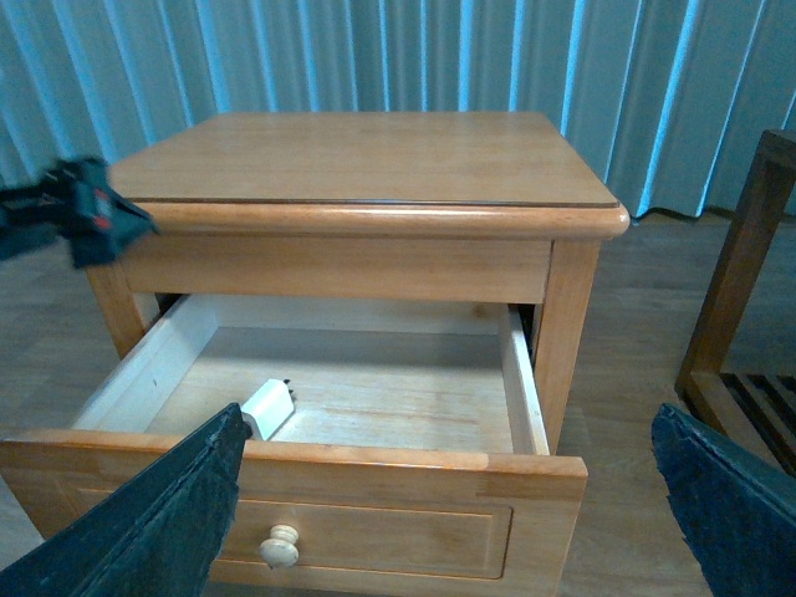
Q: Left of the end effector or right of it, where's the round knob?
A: left
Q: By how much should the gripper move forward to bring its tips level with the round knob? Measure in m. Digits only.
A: 0.108
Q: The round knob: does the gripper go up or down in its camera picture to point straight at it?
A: down
